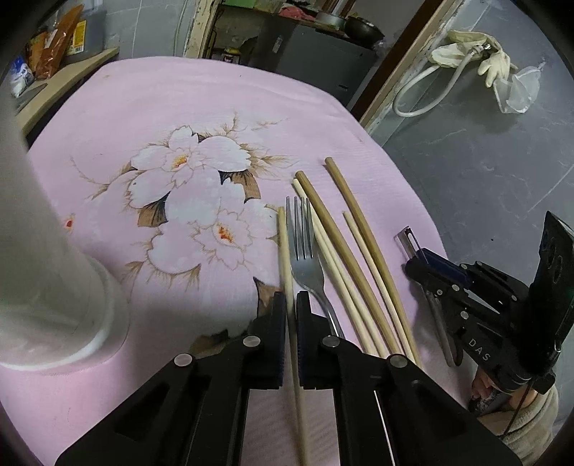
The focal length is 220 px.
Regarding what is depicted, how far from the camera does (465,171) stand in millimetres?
538

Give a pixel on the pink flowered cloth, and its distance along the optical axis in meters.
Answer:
(179, 107), 0.182 meters

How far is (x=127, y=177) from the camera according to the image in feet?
0.413

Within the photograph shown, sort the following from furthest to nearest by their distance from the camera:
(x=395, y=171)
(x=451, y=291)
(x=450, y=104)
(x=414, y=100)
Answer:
(x=414, y=100), (x=450, y=104), (x=395, y=171), (x=451, y=291)

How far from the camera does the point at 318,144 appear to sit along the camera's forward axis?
23.3cm

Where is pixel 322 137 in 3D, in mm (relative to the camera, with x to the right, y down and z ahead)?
(42, -126, 244)

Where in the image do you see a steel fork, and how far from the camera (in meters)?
(304,265), 0.146 meters

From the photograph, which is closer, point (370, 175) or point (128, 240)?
point (128, 240)

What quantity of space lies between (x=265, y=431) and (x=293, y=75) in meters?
1.170

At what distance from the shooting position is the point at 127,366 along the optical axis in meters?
0.075

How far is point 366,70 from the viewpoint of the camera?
86.8 centimetres

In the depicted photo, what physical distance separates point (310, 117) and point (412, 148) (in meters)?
0.701

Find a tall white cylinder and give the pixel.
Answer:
(47, 269)

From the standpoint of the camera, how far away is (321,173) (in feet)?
0.673

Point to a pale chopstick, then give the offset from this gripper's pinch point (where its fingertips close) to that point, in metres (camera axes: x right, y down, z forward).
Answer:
(284, 251), offset (-0.002, -0.029, 0.015)

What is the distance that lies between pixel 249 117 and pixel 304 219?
5.56 inches

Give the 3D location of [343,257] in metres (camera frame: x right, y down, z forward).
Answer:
(0.041, 0.011, 0.161)

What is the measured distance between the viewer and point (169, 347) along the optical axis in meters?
0.090

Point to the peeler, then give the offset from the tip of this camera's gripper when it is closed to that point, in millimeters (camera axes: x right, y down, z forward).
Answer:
(407,239), offset (114, -37, 59)

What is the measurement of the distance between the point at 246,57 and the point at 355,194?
153.5 cm

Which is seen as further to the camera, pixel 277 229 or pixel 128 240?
pixel 277 229

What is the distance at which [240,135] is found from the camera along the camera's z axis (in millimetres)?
190
